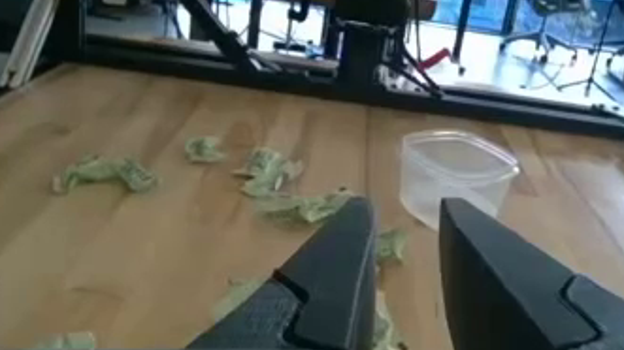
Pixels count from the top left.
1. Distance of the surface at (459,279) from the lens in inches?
3.7 inches
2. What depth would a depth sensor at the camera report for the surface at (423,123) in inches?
28.7 inches
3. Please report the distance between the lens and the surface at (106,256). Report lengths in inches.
16.2 inches
